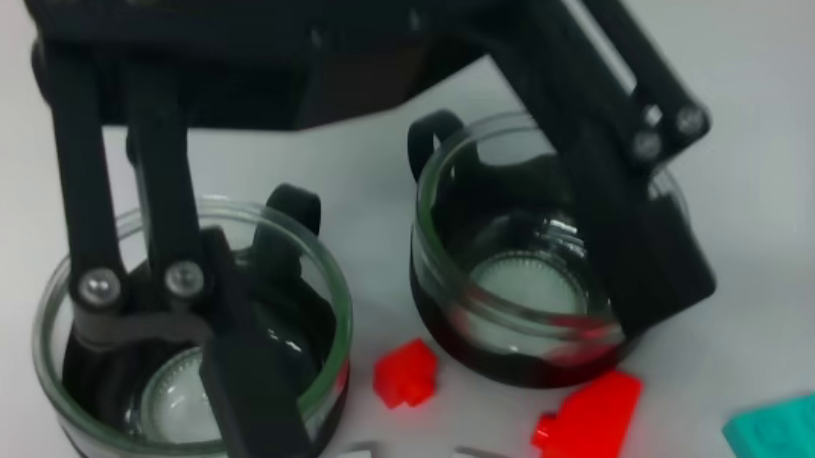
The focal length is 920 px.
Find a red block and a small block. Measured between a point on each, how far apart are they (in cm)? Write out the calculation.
Red block: pixel (581, 440), depth ≈ 24.5 cm
Small block: pixel (797, 452), depth ≈ 25.5 cm
Difference in the image plane ≈ 6.1 cm
Depth difference = 25.5 - 24.5 = 1.0 cm
Total distance = √(difference in the image plane² + depth difference²) = √(6.1² + 1.0²) = 6.2 cm
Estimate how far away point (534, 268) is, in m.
0.289
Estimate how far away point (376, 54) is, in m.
0.156
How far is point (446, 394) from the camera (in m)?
0.265
